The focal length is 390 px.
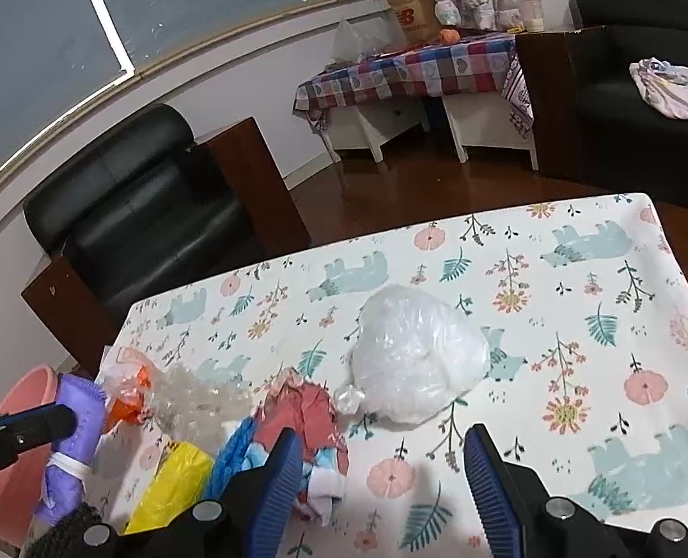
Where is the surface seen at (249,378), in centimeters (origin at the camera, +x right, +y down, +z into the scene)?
(-6.6, 6.6, 25.8)

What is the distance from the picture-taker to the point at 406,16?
1540 mm

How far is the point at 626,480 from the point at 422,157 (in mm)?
1854

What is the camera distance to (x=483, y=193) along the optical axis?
4.402 ft

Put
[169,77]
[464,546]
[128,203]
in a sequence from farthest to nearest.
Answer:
[169,77] > [128,203] > [464,546]

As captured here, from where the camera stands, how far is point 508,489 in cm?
7.5

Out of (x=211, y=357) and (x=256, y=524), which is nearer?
(x=256, y=524)

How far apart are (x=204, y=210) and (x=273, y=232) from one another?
24.9 centimetres

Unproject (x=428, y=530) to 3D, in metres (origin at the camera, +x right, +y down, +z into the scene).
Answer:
(0.033, 0.103, 0.135)

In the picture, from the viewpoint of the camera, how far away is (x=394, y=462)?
6.66 inches

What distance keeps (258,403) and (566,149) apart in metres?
1.29

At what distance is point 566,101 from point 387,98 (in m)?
0.83

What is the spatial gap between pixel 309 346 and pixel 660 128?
1.11 metres

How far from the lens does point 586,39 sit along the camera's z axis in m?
0.93

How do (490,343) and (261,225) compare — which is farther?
(261,225)

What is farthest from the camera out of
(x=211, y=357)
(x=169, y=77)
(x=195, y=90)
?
(x=195, y=90)

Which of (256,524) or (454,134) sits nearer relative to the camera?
(256,524)

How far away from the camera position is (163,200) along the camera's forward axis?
144.5 cm

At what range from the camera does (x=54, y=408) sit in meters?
0.17

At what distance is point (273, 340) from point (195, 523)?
0.702 feet

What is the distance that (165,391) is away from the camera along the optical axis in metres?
0.22

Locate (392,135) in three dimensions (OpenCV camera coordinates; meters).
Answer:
(0.244, -0.781, 2.009)

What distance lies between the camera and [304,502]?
0.14 meters
